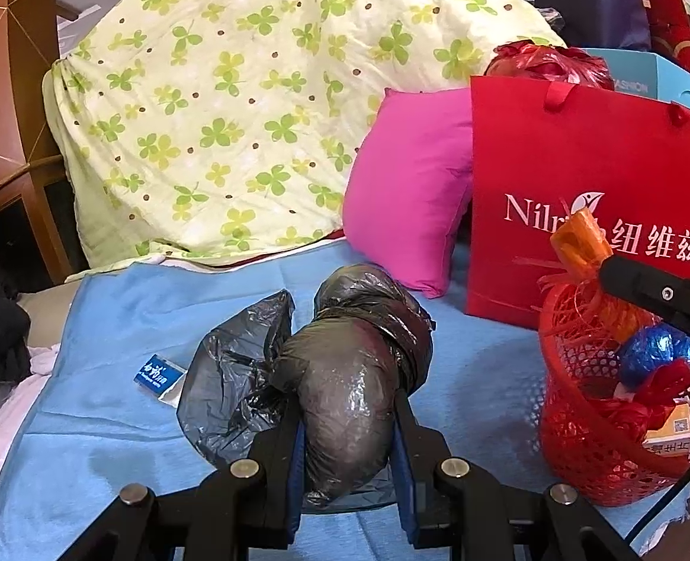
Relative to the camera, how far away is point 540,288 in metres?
0.40

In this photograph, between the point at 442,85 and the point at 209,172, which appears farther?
the point at 209,172

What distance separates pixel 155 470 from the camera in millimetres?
331

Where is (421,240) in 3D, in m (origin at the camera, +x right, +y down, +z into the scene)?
(0.119, -0.063, 0.561)

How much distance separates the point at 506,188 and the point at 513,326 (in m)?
0.20

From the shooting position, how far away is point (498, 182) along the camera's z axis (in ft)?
1.25

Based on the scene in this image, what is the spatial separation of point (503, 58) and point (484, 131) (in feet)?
0.87

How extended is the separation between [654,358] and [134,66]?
4.422 ft

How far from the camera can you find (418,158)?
21.81 inches

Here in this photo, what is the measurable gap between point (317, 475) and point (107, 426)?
46.2cm

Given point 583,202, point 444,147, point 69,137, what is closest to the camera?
point 583,202

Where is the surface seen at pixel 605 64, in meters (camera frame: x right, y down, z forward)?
(0.414, -0.356, 0.392)

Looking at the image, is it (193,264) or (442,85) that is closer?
(442,85)

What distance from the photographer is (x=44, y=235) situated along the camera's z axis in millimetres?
806

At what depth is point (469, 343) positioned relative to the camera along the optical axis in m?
0.45

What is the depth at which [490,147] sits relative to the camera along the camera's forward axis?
14.56 inches

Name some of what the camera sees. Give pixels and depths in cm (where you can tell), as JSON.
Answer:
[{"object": "pink pillow", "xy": [410, 190], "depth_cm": 56.0}, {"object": "clover-print quilt", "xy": [237, 96], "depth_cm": 95.7}, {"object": "red mesh basket", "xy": [604, 469]}, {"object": "blue sheet", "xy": [119, 420], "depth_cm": 40.7}, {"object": "small blue packet", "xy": [158, 373], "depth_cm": 43.8}, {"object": "red paper gift bag", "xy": [599, 185], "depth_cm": 29.4}]

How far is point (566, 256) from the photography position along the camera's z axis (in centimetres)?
15.5
